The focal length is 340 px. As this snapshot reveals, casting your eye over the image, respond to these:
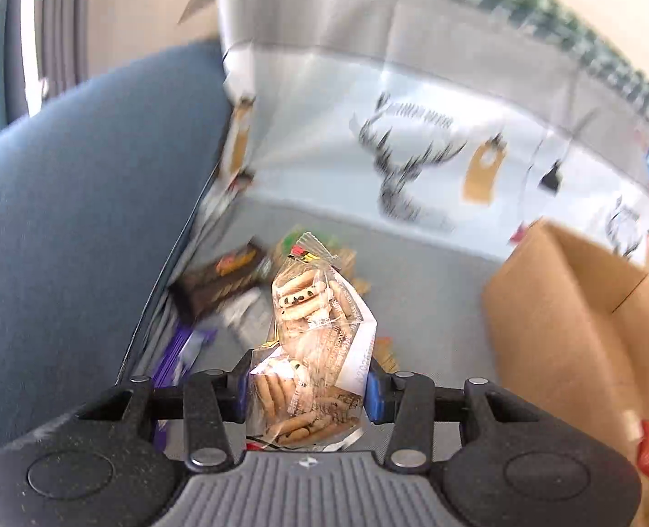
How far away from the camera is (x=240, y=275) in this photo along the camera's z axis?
322 mm

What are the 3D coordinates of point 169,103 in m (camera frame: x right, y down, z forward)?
(-0.149, -0.158, 0.281)

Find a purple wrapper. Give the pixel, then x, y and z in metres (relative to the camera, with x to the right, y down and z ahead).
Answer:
(181, 357), at (-0.110, 0.071, 0.238)

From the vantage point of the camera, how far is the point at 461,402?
89 mm

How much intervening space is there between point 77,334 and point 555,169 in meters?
0.74

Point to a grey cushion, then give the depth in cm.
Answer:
[429, 300], 38.2 cm

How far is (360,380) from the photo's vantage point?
0.418 feet

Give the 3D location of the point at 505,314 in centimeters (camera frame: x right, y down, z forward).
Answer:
(20.5, 5.6, 34.3)

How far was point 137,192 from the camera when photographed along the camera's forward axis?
21.5cm

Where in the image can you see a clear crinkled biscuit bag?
(308, 331)

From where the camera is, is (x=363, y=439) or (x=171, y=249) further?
(x=171, y=249)

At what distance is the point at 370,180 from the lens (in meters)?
0.52

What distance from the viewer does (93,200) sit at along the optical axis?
0.562ft

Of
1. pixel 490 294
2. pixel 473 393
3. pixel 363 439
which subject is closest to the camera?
pixel 473 393

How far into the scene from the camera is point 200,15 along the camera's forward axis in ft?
1.63

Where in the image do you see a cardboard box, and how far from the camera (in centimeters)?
[584, 319], 21.8 centimeters

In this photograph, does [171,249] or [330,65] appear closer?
[171,249]

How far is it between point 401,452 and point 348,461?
12mm

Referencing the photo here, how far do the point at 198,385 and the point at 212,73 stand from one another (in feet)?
1.40

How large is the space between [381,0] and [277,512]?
59.6cm

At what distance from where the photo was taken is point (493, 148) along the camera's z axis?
0.51 m

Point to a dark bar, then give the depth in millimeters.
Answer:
[224,282], 310 millimeters
